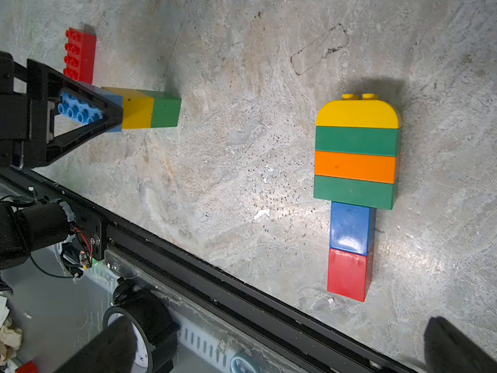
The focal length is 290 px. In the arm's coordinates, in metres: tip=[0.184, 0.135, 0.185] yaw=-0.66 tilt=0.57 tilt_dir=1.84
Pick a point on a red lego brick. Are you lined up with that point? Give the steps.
Red lego brick: pixel (350, 267)
Spot straight below the gripper: (367, 214)
Offset right in the picture ≈ -0.012 m
Offset up in the picture ≈ -0.043 m
Picture right, in the arm's axes = (cos(yaw), sin(yaw)) = (cos(-0.66), sin(-0.66)) = (0.790, -0.613)
Picture up, in the arm's axes = (-sin(yaw), cos(yaw)) = (0.613, 0.790)
Move = offset right × picture right + offset up × picture up = -0.012 × (0.790, -0.613) + (-0.043) × (0.613, 0.790) = (-0.036, -0.027) m
New position = tip + move = (0.184, 0.135) + (-0.036, -0.027) = (0.148, 0.108) m
Length of the move = √((-0.036)² + (-0.027)²) = 0.045 m
Lined up (within 0.02 m)? 0.045 ≥ 0.02, so no
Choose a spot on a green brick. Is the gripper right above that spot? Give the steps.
Green brick: pixel (361, 193)
Spot straight below the gripper: (367, 214)
Offset right in the picture ≈ -0.004 m
Offset up in the picture ≈ 0.016 m
Picture right, in the arm's axes = (cos(yaw), sin(yaw)) = (cos(-0.66), sin(-0.66)) = (0.790, -0.613)
Picture up, in the arm's axes = (-sin(yaw), cos(yaw)) = (0.613, 0.790)
Move = offset right × picture right + offset up × picture up = -0.004 × (0.790, -0.613) + 0.016 × (0.613, 0.790) = (0.007, 0.015) m
New position = tip + move = (0.184, 0.135) + (0.007, 0.015) = (0.191, 0.150) m
Length of the move = √(0.007² + 0.015²) = 0.017 m
Lined up (within 0.02 m)? 0.017 < 0.02, so yes
